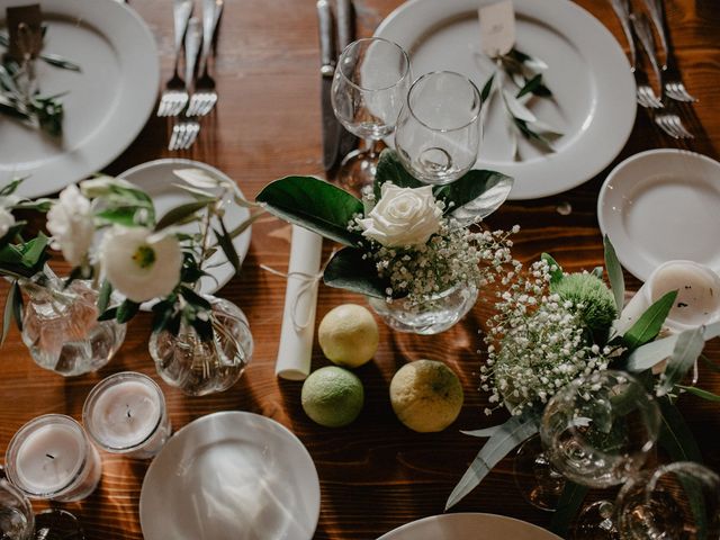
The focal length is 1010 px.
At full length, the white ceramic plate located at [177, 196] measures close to 0.156 meters.
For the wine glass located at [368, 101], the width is 0.075 meters.
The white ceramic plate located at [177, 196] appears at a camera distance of 1.135 meters.
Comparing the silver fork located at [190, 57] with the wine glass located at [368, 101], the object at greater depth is the silver fork.
